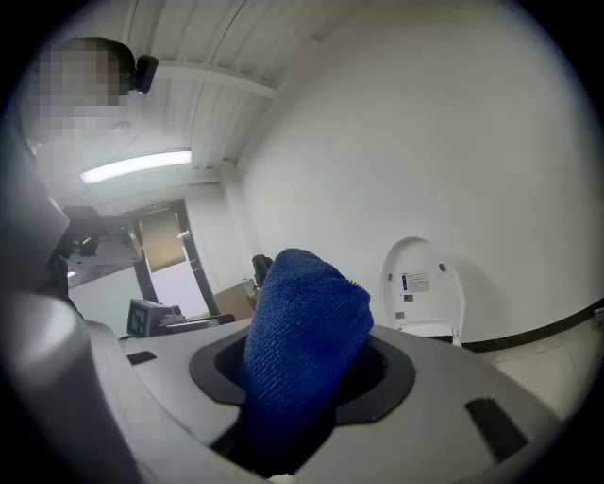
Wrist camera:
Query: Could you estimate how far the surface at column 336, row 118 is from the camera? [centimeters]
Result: 80 centimeters from the camera.
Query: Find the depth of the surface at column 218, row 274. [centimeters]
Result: It's 183 centimeters away.
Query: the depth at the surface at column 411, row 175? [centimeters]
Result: About 60 centimeters from the camera.
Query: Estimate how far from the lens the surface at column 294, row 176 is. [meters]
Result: The depth is 1.21 meters.
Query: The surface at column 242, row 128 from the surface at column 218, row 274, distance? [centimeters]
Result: I'd say 199 centimeters.
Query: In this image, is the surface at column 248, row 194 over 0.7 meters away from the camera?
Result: yep
